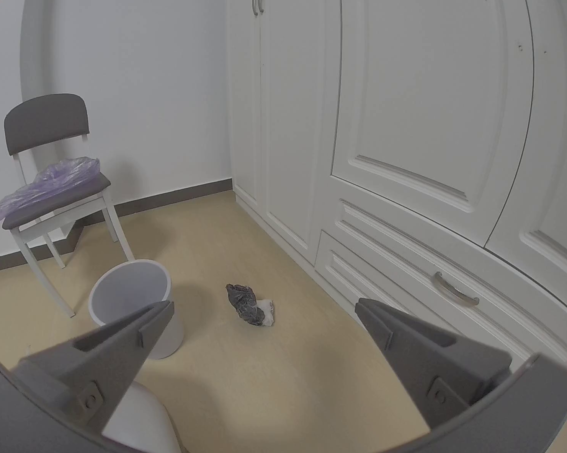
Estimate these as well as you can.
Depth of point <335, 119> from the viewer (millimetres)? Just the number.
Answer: 456
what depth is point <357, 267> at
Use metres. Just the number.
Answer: 0.556
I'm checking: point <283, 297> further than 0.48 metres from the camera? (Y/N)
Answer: Y
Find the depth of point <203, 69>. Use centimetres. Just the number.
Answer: 91.8
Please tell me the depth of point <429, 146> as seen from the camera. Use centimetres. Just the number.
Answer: 30.9
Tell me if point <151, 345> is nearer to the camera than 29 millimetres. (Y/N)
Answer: N
